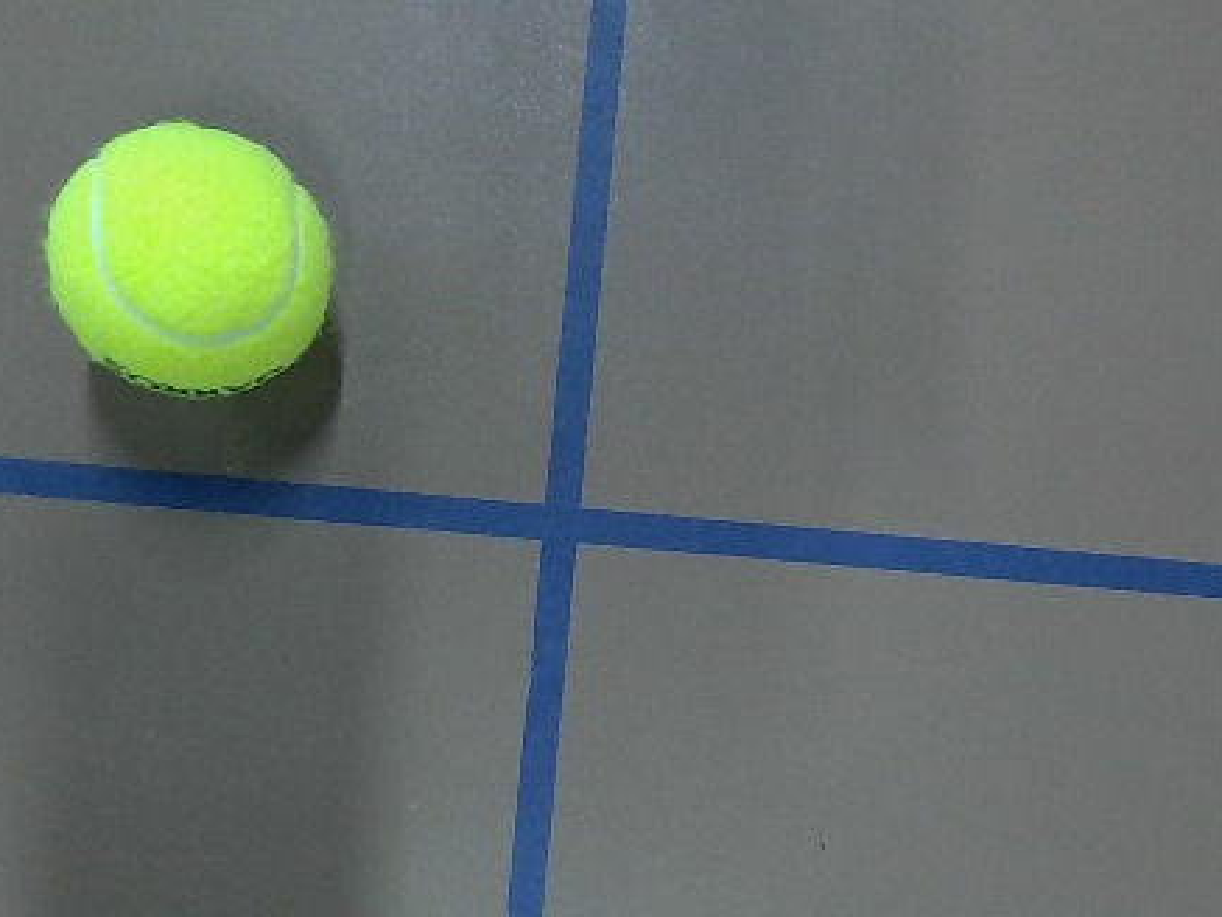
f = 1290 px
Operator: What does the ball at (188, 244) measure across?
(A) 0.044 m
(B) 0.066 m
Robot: B
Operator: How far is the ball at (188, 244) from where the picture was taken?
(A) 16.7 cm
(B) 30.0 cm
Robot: B
